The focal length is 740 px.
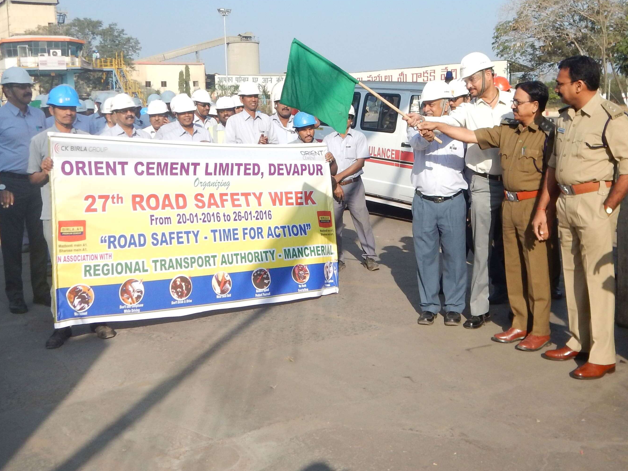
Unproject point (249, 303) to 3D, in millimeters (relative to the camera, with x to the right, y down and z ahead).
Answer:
(-576, 606, 6747)

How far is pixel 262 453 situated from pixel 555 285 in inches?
135

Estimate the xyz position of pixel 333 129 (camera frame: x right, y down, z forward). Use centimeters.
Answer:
(21, -113, 778)

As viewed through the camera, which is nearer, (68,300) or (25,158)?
(68,300)

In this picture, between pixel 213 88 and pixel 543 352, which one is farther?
pixel 213 88

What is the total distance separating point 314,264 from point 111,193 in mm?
2042

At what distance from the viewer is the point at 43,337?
6357 mm

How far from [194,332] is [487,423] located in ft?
9.25

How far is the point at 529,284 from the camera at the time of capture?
225 inches

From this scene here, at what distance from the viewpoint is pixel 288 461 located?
3983 millimetres

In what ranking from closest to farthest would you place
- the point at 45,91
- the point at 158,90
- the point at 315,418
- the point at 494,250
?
1. the point at 315,418
2. the point at 494,250
3. the point at 45,91
4. the point at 158,90

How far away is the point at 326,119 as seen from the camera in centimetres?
610

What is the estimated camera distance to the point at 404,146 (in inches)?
438

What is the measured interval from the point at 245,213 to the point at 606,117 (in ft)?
10.7

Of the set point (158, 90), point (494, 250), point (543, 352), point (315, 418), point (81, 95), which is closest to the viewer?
point (315, 418)

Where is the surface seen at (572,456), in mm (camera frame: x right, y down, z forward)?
(1381, 1176, 3936)

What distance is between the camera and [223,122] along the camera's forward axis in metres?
13.3

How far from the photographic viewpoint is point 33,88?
7.43 metres

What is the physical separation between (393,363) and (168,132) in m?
5.32

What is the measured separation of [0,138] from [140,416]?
12.5ft

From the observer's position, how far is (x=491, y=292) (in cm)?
715

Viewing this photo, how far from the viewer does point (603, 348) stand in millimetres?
4991
